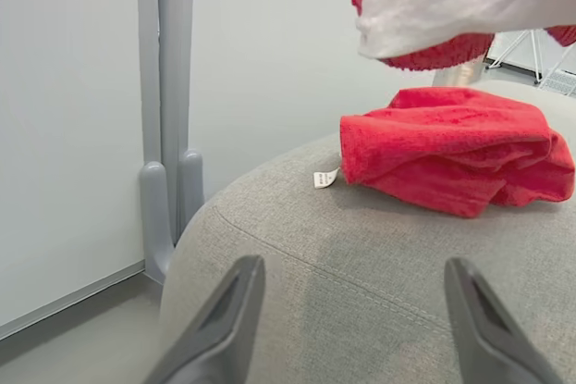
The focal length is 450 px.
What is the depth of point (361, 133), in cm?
35.0
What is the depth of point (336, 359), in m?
0.32
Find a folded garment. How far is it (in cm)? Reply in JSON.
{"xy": [456, 150], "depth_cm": 34.3}
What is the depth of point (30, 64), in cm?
44.3
